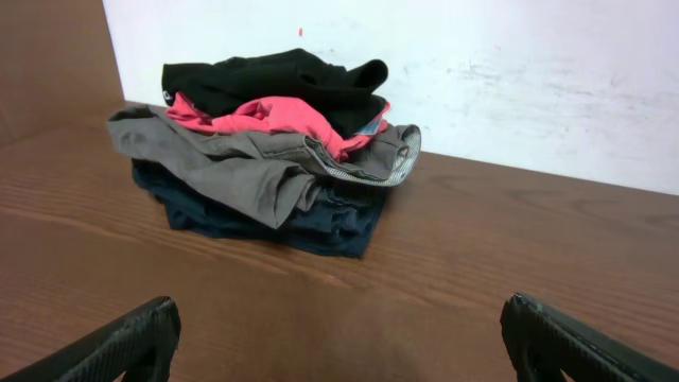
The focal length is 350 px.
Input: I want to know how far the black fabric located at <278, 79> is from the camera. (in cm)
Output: 31.5cm
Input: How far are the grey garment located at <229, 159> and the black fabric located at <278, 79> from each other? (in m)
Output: 0.088m
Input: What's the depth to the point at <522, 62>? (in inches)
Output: 20.4in
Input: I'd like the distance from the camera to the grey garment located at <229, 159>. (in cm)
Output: 29.0cm
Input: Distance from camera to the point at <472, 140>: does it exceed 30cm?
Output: yes
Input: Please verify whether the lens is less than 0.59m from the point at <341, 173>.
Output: yes
